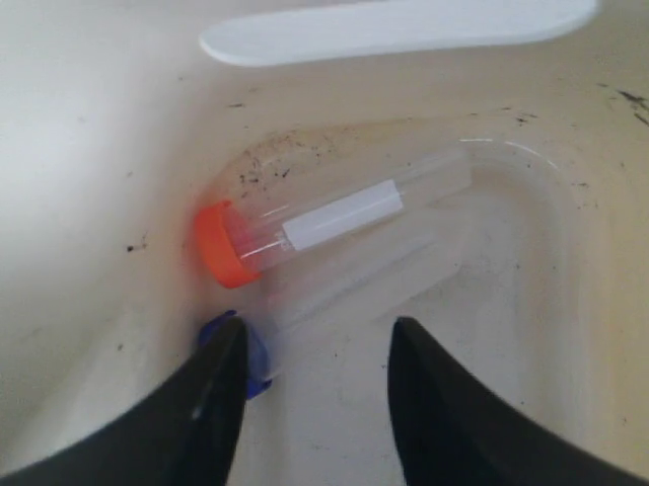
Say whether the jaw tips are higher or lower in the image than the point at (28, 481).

higher

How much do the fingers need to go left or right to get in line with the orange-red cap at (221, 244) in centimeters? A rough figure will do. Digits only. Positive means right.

-4

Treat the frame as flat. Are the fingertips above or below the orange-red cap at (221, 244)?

below

